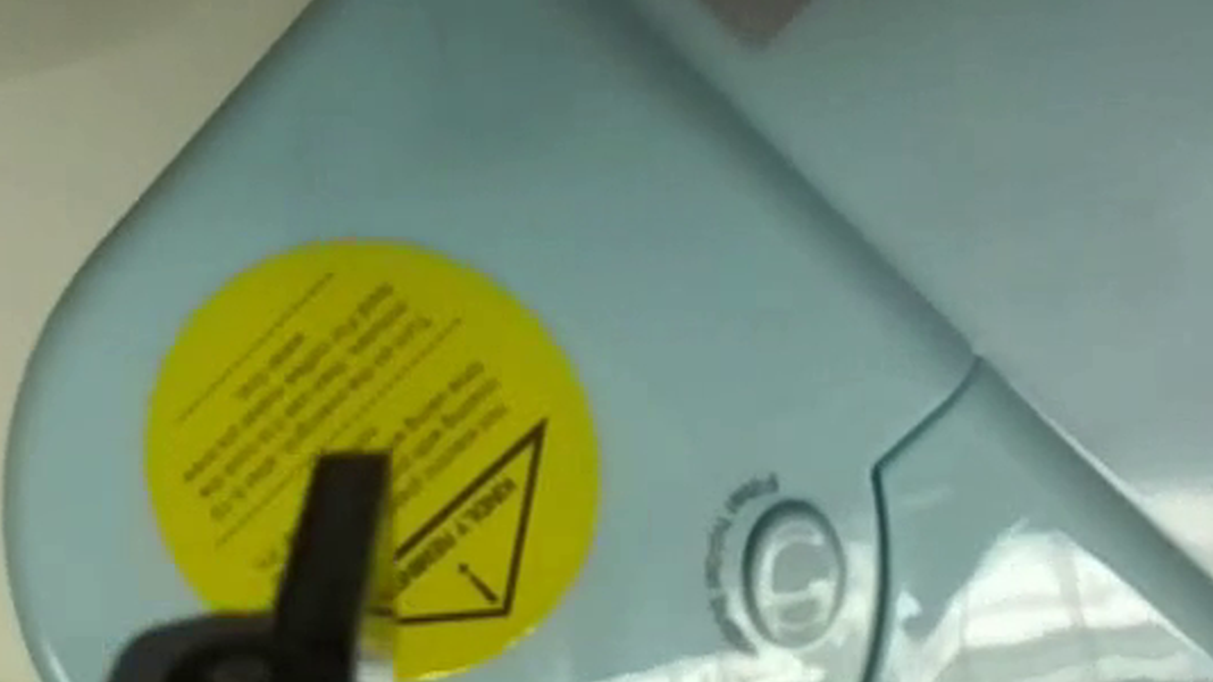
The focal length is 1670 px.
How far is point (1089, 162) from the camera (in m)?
0.217
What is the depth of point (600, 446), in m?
0.227
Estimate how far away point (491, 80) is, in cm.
21.9
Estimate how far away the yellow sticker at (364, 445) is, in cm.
23.4
